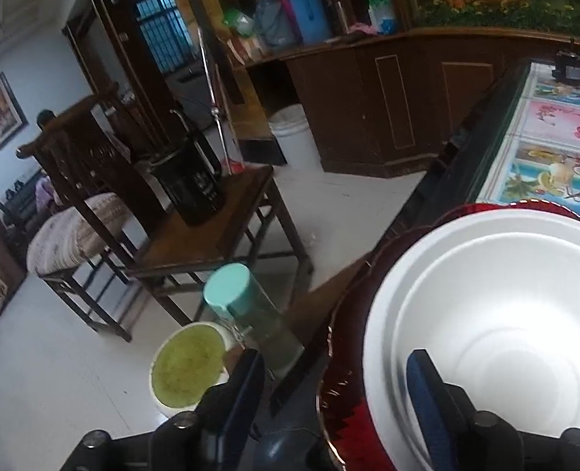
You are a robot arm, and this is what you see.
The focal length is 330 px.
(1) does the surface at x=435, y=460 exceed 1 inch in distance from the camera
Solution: yep
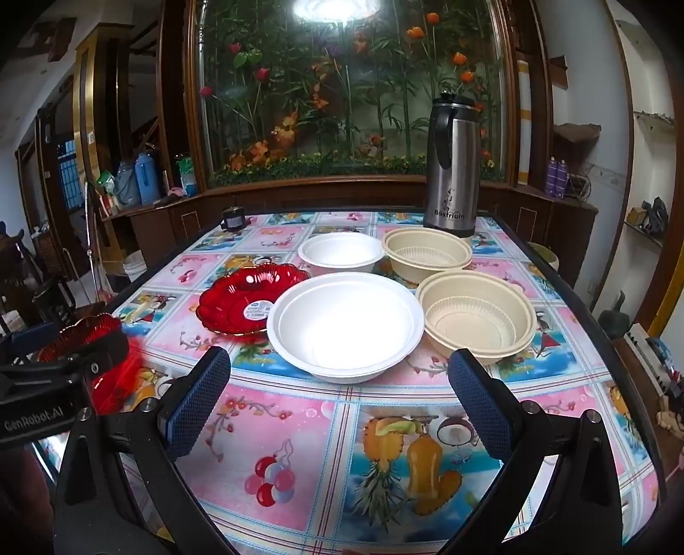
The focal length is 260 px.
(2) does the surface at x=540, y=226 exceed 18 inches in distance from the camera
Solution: yep
